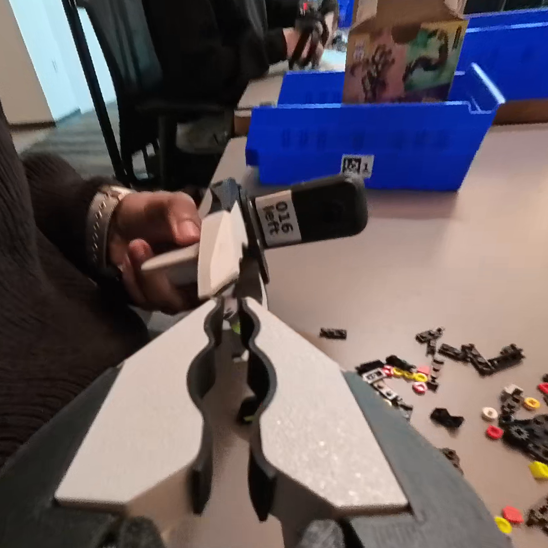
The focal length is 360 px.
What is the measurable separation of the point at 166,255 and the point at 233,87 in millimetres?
916

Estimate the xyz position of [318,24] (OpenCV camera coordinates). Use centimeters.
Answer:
(9.3, -59.0, 102.7)

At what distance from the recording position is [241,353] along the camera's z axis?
27.9cm

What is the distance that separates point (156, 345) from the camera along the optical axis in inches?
3.87

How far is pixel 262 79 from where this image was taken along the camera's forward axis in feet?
3.38

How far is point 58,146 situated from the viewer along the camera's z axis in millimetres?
3201

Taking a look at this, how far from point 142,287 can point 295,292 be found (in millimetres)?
158

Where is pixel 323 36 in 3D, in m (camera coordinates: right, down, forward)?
(0.108, -0.578, 1.057)

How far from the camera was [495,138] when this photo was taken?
68.0 centimetres

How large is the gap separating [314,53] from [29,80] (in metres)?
3.49

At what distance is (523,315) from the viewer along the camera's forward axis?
330 millimetres

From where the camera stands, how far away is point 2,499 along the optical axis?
5.3cm

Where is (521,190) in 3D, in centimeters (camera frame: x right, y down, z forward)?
(30.5, -9.4, 52.5)

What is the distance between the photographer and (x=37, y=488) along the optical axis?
5.5 centimetres

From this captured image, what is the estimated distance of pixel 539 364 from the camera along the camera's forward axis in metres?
0.29
